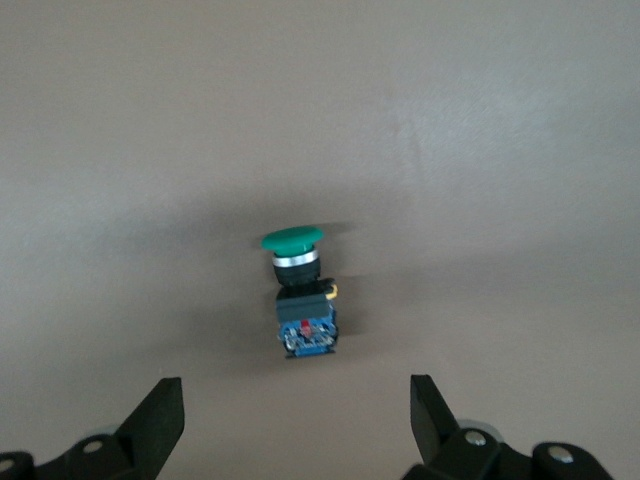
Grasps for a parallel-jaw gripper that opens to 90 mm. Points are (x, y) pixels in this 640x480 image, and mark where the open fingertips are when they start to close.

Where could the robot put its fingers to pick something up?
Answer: [[265, 292], [352, 279]]

